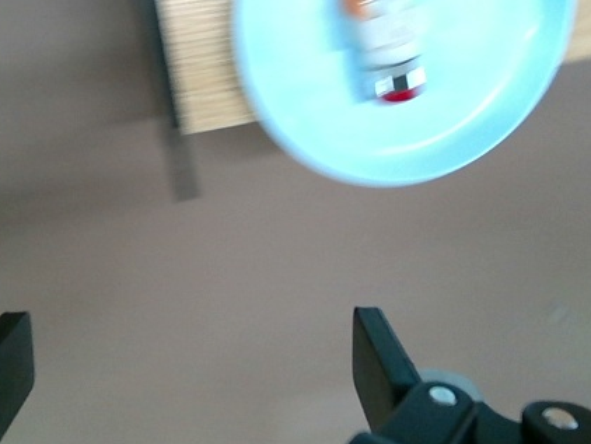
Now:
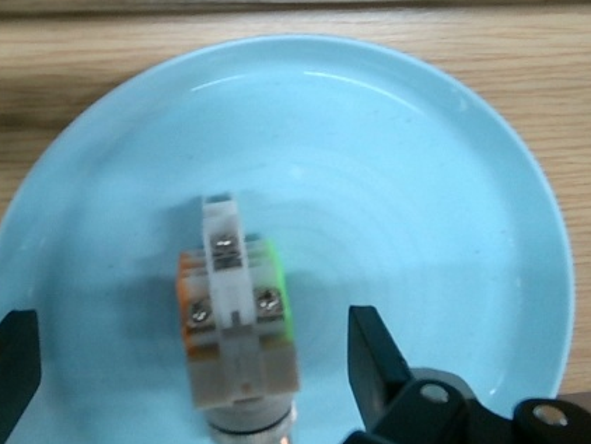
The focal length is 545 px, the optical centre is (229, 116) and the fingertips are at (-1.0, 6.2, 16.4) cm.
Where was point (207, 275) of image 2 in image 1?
out of view
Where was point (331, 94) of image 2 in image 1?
out of view
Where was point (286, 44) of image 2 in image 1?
out of view
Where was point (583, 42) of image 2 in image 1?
out of view
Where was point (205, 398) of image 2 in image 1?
[373, 41]
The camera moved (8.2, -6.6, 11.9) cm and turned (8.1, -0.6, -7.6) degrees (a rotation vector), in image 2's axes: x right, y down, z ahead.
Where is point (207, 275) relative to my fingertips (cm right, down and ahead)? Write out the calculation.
Same point in image 1: out of view, so can't triangulate
Depth ≈ 15.8 cm
Right of the camera = (x - centre x) × depth / focal length = (207 - 229) × 15.8 / 545 = -0.6 cm
Down from the camera = (y - centre y) × depth / focal length = (275 - 116) × 15.8 / 545 = 4.6 cm
From the fingertips = (right, down, depth) - fingertips = (-0.6, 4.6, 15.8) - (-1.0, 6.2, 16.4) = (0.4, -1.6, -0.6) cm
Between the fingers? maybe
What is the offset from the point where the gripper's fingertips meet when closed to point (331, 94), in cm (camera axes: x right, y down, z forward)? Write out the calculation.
Same point in image 1: out of view, so can't triangulate
Depth ≈ 17.3 cm
Right of the camera = (x - centre x) × depth / focal length = (331 - 229) × 17.3 / 545 = 3.2 cm
Down from the camera = (y - centre y) × depth / focal length = (94 - 116) × 17.3 / 545 = -0.7 cm
From the fingertips = (right, down, depth) - fingertips = (3.2, -0.7, 17.3) - (-1.0, 6.2, 16.4) = (4.2, -6.9, 0.9) cm
Between the fingers? no
